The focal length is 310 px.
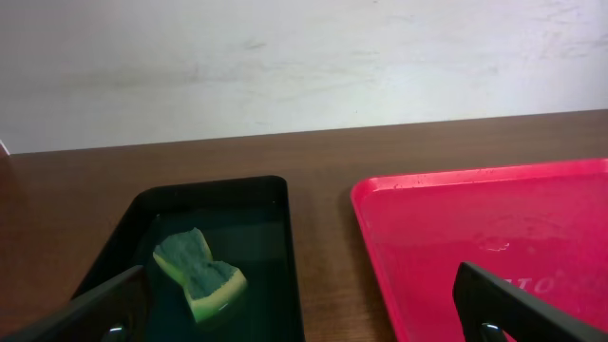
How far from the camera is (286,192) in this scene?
375mm

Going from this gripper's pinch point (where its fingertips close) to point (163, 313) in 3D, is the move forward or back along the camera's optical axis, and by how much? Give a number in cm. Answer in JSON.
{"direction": "forward", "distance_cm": 18.6}

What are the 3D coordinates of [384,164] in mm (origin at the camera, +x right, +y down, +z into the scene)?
(125, -12, 493)

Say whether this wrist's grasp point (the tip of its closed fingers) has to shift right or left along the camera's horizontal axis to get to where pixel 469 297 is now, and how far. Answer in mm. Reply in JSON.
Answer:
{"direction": "right", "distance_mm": 47}

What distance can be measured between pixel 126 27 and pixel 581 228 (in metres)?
0.71

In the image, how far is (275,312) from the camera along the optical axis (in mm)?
277

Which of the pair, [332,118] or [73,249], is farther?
[332,118]

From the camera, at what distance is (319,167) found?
49.7cm

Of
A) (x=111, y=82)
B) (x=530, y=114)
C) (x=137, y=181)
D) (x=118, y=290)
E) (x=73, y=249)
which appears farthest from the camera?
(x=530, y=114)

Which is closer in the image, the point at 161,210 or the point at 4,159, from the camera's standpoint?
the point at 161,210

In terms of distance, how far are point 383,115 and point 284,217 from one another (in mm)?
343

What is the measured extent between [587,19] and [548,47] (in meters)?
0.07

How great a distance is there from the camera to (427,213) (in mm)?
382

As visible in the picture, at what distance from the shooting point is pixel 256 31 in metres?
0.54

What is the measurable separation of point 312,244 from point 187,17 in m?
0.43

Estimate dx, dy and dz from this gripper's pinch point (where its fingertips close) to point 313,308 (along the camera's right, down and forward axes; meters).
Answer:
(0.008, 0.090, 0.183)

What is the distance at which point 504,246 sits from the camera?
326mm

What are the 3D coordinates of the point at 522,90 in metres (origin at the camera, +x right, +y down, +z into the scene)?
(0.436, -0.164, 0.617)

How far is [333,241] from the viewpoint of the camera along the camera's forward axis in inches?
13.79

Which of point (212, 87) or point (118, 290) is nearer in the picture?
point (118, 290)

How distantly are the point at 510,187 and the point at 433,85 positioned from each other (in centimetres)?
26.6

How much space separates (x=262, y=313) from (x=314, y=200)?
0.17 m

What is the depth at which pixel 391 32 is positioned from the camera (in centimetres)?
54.8

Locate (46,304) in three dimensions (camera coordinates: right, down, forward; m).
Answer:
(-0.255, 0.130, 0.300)

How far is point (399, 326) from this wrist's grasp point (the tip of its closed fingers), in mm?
199

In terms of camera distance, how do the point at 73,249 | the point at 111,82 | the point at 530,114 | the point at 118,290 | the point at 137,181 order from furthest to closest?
the point at 530,114 → the point at 111,82 → the point at 137,181 → the point at 73,249 → the point at 118,290

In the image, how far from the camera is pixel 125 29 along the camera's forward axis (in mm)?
522
